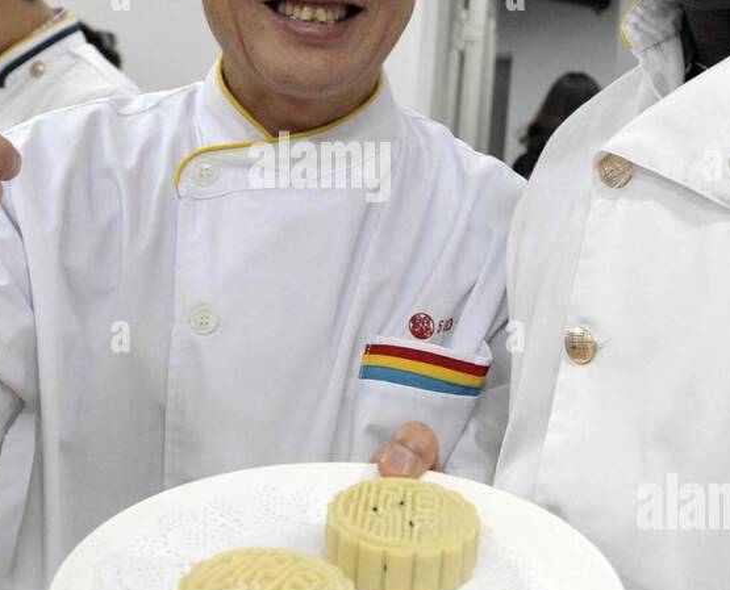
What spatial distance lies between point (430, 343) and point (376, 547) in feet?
1.43

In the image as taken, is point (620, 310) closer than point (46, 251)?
Yes

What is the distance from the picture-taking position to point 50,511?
1356 mm

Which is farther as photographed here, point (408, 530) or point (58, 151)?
point (58, 151)

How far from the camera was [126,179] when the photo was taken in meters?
1.38

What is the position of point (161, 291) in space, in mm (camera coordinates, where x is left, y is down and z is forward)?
(284, -7, 1362)

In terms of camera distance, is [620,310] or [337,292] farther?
[337,292]

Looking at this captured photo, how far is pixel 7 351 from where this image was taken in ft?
4.13

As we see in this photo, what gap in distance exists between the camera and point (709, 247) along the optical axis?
1055 mm

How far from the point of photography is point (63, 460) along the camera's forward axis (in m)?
1.35

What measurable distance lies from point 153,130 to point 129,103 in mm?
98

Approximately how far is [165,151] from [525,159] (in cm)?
385

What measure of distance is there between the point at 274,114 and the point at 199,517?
25.4 inches

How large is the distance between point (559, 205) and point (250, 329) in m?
0.44

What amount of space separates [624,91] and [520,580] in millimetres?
690

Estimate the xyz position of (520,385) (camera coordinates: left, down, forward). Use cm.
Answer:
(-19, 11, 121)

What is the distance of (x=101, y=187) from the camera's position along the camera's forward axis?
54.2 inches

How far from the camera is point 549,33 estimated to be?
5.34 m

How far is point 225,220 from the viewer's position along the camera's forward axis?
136 cm

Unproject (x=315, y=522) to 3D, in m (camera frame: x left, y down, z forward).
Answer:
(0.05, 0.24, 1.06)

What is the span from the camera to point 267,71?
1.32m
